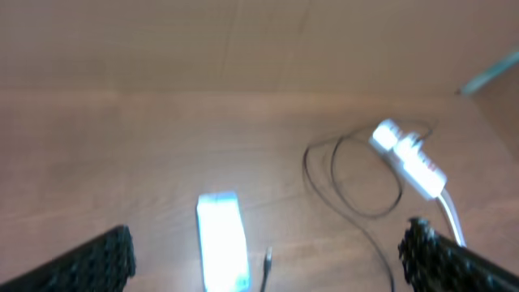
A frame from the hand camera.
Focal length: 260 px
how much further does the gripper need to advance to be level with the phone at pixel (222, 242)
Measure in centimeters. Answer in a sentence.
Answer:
The phone at pixel (222, 242) lies ahead of the gripper tips, along the gripper axis, by 26.4 cm.
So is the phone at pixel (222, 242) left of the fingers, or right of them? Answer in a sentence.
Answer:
The phone at pixel (222, 242) is positioned to the gripper's left.
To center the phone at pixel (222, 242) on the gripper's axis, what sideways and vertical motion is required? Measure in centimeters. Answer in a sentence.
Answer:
Aligning the claw with the phone at pixel (222, 242) in the gripper frame takes 6.5 cm to the left and 27.8 cm down.
